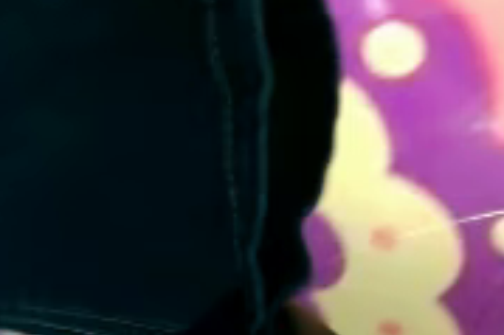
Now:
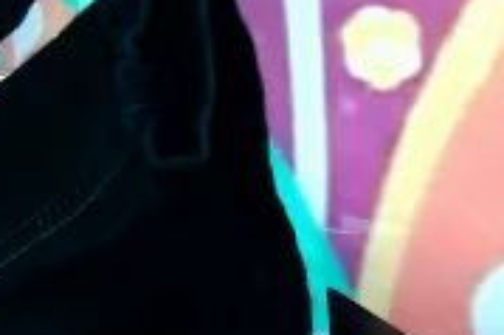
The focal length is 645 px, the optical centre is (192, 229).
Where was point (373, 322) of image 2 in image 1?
on the gripper
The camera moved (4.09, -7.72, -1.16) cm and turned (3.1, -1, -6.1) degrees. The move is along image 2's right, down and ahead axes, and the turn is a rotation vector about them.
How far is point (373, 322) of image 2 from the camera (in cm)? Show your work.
In image 1: it moves with the camera, so can't triangulate
Depth: about 14.0 cm
